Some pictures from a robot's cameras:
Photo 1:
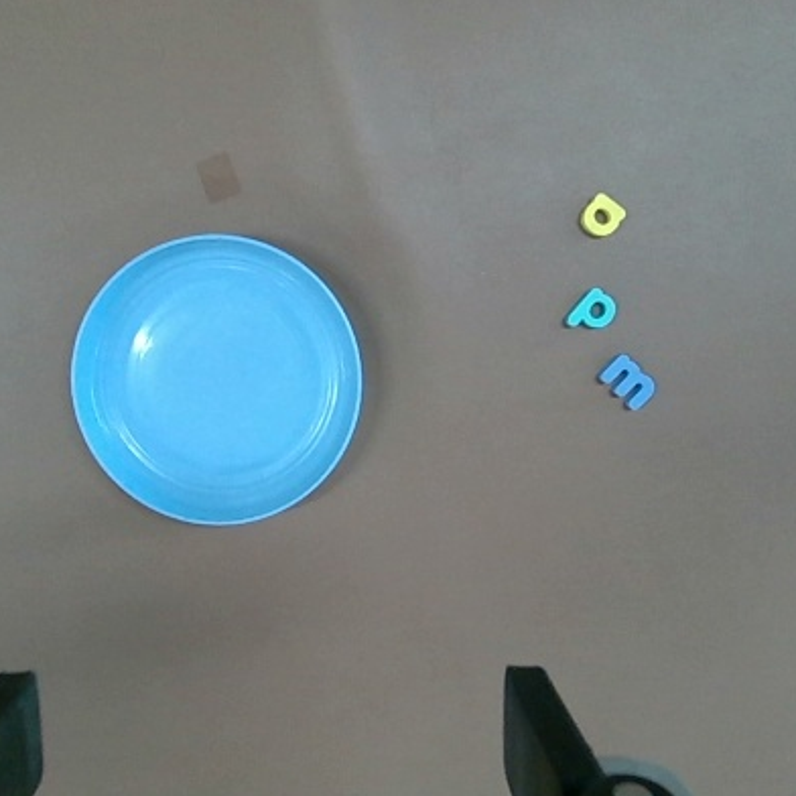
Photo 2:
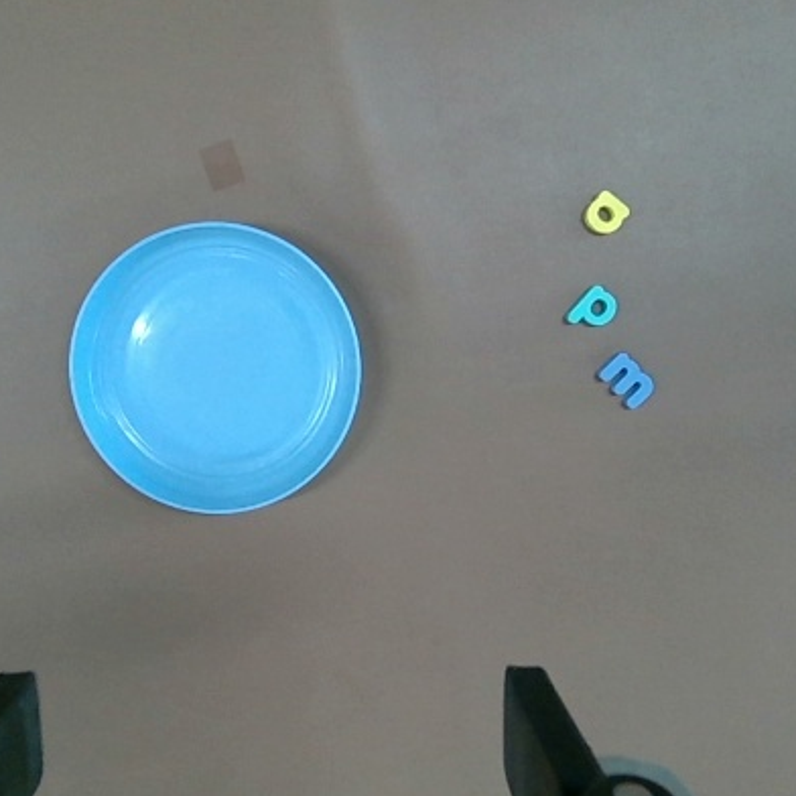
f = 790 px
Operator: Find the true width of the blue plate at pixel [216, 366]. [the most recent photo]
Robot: 19.9 cm
